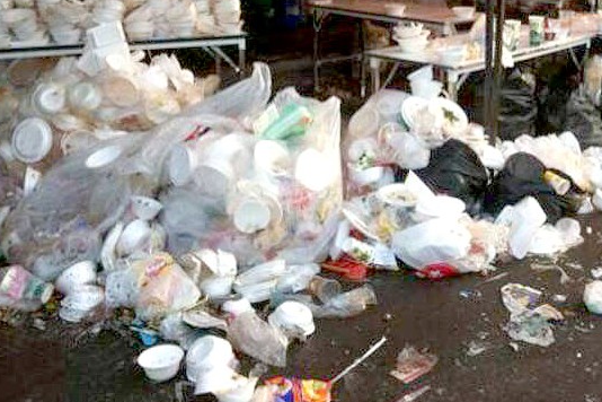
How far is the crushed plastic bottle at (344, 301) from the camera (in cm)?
419.1
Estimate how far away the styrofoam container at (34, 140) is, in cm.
498.4
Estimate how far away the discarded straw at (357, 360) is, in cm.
376.6
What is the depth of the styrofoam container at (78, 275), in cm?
416.8
